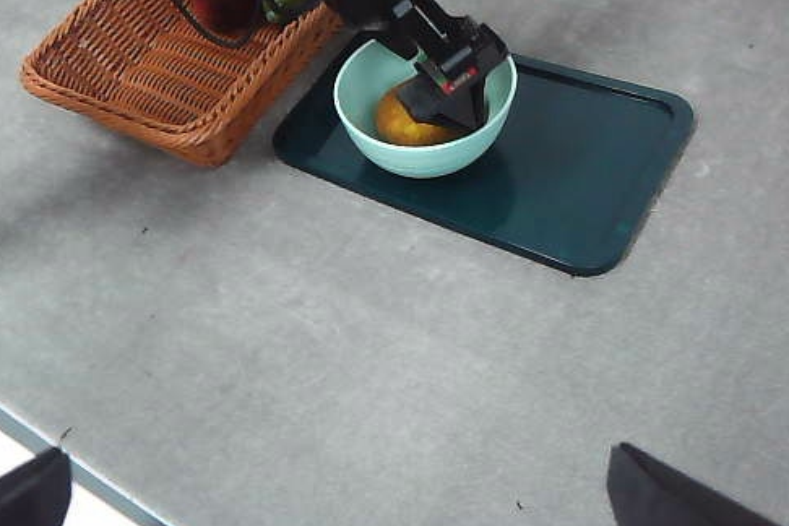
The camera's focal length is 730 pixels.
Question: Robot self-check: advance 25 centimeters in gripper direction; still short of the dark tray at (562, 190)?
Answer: Yep.

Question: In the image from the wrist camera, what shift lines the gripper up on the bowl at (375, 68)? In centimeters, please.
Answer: 2.6 to the right, 3.3 up

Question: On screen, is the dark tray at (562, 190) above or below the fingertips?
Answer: Above.

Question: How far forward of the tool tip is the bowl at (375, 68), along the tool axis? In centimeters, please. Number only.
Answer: 43.6

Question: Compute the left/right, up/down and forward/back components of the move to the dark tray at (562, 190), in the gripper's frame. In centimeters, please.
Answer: 14.9 to the right, 4.2 down, 37.8 forward

